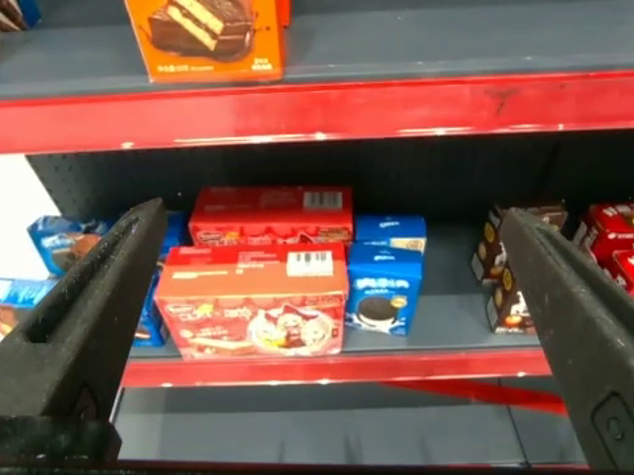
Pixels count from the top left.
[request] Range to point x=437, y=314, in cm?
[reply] 67.8 centimetres
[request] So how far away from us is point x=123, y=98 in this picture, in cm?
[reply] 31.9 centimetres
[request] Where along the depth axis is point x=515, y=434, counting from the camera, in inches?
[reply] 36.4 inches
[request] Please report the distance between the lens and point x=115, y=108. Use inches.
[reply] 12.7 inches
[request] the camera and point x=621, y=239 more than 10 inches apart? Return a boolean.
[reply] True
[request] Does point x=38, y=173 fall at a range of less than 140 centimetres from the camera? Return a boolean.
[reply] True
